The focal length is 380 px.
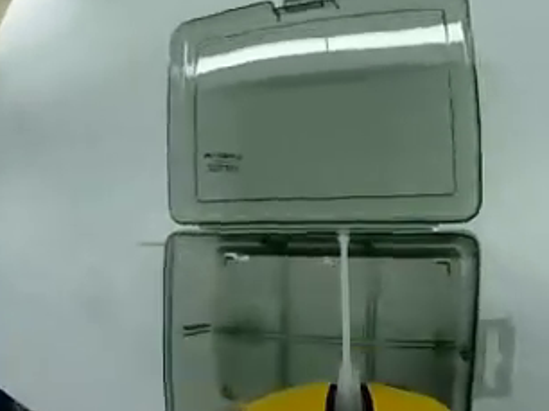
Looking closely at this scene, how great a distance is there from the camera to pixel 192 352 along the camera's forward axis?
21.9cm

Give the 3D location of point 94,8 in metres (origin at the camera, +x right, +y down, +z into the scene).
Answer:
(-0.239, -0.247, 0.395)

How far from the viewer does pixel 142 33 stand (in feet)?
1.099

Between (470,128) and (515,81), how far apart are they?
0.274 ft

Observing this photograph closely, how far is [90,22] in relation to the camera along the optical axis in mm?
388

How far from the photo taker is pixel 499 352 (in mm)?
170

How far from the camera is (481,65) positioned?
204mm

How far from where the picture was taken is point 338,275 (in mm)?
214

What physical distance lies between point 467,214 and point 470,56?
0.076 metres

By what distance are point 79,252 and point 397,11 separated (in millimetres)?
308

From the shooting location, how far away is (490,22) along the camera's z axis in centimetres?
20.6

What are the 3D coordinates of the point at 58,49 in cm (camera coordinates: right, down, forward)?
(-29.2, -20.2, 40.9)

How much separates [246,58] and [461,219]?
14.0cm

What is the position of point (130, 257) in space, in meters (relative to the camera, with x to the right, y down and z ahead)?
(-0.115, 0.040, 0.281)

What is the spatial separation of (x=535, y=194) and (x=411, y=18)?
4.75 inches

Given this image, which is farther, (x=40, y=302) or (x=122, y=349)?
(x=40, y=302)

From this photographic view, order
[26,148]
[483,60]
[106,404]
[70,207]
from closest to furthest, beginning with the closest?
[483,60]
[106,404]
[70,207]
[26,148]

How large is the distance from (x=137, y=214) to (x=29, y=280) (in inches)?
7.10

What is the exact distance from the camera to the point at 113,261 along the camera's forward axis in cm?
28.8

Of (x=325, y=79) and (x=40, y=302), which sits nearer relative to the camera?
(x=325, y=79)

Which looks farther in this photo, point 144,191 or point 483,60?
point 144,191

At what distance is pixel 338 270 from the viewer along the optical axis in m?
0.215

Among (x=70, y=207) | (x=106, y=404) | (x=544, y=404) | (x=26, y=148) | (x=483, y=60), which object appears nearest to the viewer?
(x=544, y=404)
